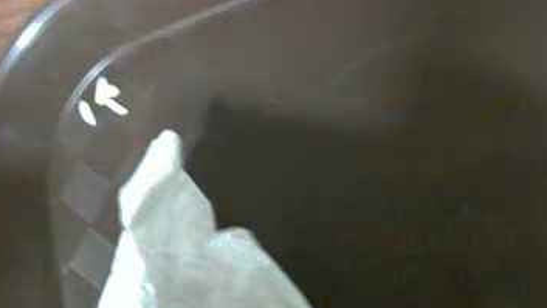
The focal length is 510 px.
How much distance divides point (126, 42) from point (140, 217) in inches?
1.76

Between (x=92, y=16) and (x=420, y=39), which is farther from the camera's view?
(x=92, y=16)

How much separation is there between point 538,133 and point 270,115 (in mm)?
55

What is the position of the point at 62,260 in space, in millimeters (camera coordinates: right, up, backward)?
(-54, -27, -128)

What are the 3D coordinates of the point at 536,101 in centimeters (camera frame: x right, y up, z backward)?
(5.1, 1.0, -9.6)

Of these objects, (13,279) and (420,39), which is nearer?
(420,39)

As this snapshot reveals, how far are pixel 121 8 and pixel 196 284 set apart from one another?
0.069 m

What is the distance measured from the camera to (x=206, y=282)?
10.9 cm

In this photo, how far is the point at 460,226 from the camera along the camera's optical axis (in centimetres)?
9.7

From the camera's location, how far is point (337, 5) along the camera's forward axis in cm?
11.3

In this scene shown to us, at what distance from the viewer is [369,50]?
109mm

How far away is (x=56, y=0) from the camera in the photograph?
0.434 feet

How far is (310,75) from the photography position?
0.369 feet

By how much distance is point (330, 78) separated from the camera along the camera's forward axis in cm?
11.1

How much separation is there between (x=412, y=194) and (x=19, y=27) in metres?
0.115

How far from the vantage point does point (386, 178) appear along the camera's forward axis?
103 mm

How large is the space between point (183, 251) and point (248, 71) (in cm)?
4.4

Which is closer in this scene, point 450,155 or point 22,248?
point 450,155

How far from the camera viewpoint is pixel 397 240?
0.330ft

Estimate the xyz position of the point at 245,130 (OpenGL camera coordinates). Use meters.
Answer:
(-0.006, 0.005, -0.116)

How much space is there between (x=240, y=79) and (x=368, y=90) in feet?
0.098
